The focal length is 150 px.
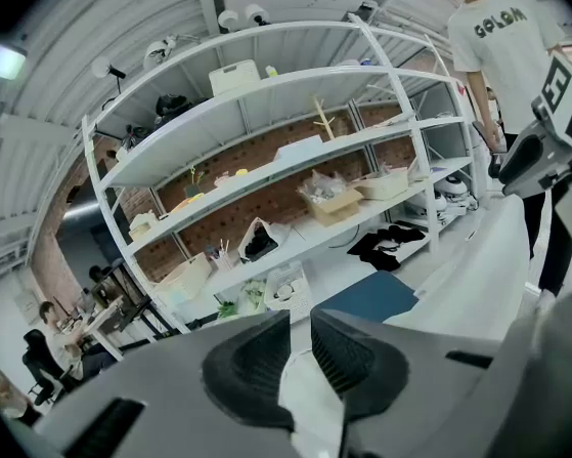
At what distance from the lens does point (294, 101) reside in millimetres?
890

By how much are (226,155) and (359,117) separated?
129.2 centimetres

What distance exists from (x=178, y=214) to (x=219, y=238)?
2.364 feet

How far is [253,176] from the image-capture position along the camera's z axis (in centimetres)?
69.9

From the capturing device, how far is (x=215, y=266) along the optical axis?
1.07m

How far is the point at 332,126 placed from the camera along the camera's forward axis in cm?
129.4

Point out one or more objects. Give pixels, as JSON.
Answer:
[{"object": "cloth", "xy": [317, 406]}]

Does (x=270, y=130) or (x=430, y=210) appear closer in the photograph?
(x=430, y=210)

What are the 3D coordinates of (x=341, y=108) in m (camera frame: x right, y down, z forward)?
(0.490, -1.149, 1.194)

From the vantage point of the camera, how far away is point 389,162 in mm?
1439

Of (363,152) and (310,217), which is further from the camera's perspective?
(363,152)

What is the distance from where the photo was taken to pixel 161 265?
4.420 ft

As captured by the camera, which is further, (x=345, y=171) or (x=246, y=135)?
(x=345, y=171)

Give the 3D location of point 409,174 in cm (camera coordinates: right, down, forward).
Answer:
(93.4, -43.2, 93.7)

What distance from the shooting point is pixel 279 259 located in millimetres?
799

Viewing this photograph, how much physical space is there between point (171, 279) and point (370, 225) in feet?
5.95

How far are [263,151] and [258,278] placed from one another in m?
1.05

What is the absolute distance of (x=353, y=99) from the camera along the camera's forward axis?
1.16 meters
